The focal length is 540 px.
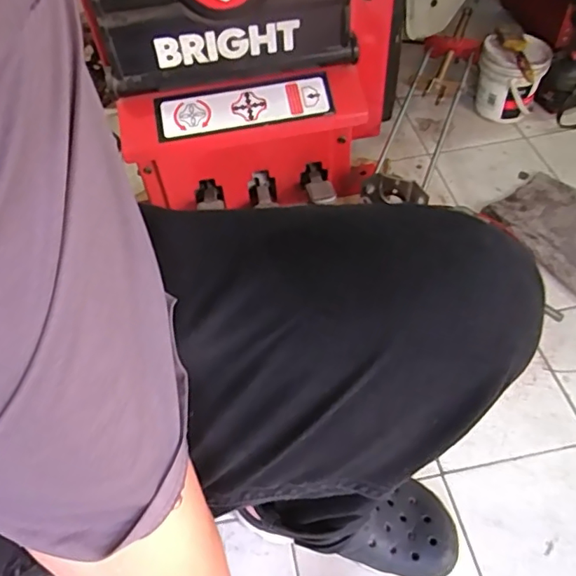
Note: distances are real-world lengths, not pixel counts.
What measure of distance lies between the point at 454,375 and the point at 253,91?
1.970 ft

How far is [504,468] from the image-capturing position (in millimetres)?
676

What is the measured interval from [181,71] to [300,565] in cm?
63.6

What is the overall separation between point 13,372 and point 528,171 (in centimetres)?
102.2

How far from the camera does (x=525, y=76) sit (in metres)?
1.00

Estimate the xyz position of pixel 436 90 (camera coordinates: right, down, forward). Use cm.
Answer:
(28.5, -37.8, 102.7)

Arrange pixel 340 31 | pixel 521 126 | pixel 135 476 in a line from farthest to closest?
pixel 521 126 → pixel 340 31 → pixel 135 476

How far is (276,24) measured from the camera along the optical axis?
2.258 ft

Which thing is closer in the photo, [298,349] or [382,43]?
[298,349]

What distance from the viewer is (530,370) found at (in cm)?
75.6

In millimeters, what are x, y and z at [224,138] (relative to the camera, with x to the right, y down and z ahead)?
(-87, -205, 737)

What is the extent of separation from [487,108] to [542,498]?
0.77 meters

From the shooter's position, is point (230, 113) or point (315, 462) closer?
point (315, 462)

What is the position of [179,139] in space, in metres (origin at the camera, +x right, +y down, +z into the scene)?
(-0.149, -0.203, 0.735)

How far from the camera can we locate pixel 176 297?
26.0cm

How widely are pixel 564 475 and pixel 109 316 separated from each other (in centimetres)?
65.3

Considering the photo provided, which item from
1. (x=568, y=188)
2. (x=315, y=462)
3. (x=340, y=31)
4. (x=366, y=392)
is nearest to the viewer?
(x=366, y=392)

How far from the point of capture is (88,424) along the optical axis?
0.657ft

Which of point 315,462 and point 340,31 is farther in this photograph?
point 340,31

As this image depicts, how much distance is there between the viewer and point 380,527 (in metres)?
0.58

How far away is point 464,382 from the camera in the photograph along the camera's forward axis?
262mm

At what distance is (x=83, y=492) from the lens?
0.705ft

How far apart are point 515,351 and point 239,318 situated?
0.446 ft
